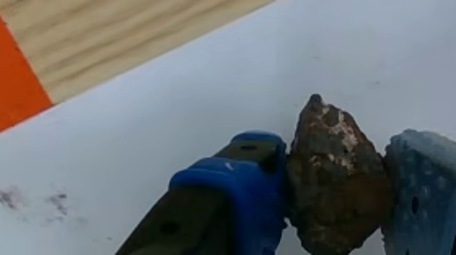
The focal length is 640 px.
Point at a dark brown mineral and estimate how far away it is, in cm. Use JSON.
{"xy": [342, 202], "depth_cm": 13.1}
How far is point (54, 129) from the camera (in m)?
0.125
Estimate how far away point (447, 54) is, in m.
0.128
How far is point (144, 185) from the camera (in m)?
0.131
